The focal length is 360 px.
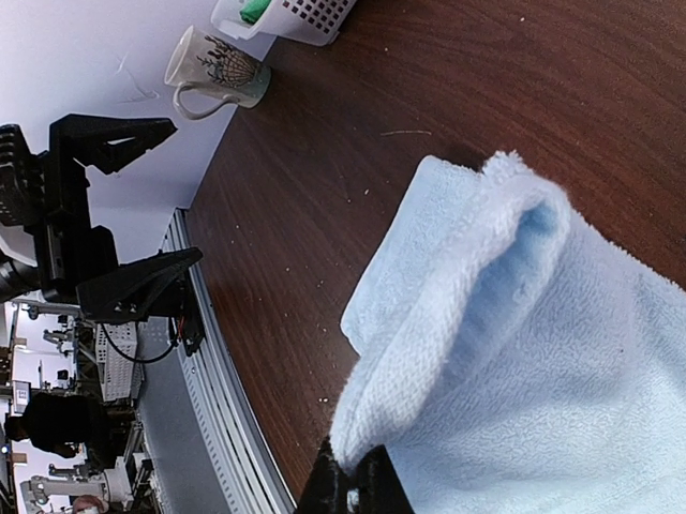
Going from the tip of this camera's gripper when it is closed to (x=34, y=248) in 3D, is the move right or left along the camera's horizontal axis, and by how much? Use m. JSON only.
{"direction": "left", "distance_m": 0.197}

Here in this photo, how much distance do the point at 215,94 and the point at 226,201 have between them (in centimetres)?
16.1

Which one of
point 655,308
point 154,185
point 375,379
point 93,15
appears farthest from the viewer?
point 154,185

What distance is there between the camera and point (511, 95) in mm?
227

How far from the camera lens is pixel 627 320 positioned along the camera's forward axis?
0.150m

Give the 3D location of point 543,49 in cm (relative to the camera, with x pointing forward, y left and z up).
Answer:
(20.9, -14.2, 14.9)

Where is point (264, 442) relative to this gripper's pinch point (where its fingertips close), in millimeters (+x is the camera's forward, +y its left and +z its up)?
(287, 100, -166)

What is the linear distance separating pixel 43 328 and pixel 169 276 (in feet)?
12.747

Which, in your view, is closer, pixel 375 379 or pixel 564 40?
pixel 375 379

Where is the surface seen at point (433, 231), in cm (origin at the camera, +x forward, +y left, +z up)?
(25.2, -6.0, 1.6)

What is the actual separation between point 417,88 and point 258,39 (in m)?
0.352

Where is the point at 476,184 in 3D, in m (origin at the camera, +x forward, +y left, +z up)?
(0.223, -0.083, 0.045)

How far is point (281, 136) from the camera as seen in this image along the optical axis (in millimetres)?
437

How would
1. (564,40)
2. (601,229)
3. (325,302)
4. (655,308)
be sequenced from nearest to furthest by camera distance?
(655,308) < (601,229) < (564,40) < (325,302)

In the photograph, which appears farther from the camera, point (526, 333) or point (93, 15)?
point (93, 15)

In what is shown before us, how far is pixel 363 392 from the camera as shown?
0.085m

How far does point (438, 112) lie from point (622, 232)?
0.552ft

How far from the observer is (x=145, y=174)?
1.957 feet

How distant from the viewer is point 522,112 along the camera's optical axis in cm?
22.0

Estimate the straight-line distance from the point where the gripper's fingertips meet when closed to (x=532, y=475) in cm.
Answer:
14.9

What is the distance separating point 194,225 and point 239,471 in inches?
16.45

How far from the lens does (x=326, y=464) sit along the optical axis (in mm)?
74

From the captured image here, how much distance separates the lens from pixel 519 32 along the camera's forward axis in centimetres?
22.4

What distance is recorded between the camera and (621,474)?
0.134 meters

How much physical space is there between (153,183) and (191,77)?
0.279 metres

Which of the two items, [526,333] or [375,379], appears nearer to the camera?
[375,379]

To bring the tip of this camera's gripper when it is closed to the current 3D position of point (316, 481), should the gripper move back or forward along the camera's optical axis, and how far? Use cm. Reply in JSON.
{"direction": "back", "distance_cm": 2.5}
